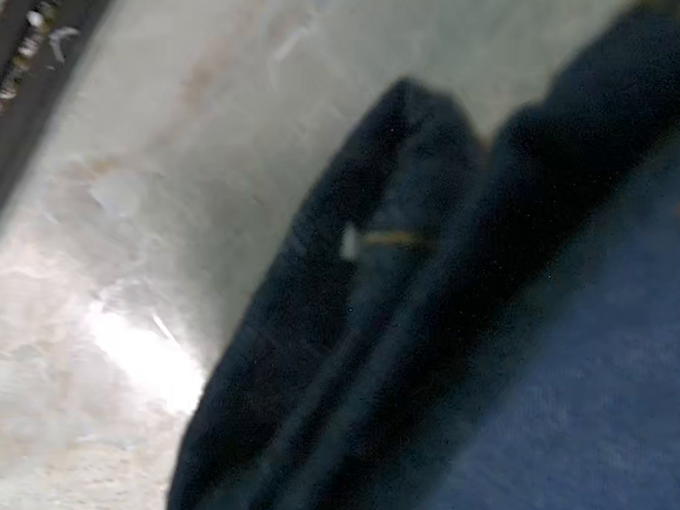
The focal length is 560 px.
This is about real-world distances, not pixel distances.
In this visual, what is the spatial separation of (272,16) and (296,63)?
14mm

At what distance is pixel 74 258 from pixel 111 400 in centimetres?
5.3

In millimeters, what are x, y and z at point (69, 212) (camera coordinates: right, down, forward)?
(-91, -13, 173)

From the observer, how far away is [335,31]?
163 mm

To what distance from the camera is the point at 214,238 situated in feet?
0.586

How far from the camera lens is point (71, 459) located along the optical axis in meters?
0.201

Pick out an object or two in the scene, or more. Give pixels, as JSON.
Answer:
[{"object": "trousers", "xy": [636, 506]}]

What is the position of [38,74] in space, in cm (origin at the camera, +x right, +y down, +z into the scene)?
(-11.9, -6.7, 20.2)

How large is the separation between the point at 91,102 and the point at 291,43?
0.064 metres

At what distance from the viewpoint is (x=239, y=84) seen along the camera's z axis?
0.165m

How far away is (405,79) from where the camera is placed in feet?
0.551

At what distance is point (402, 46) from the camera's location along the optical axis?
166 mm

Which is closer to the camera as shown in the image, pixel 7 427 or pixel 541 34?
pixel 541 34

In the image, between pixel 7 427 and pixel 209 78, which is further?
pixel 7 427

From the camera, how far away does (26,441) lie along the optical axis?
198 mm

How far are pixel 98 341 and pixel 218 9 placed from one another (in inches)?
4.41

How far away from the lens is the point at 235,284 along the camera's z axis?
0.183 meters
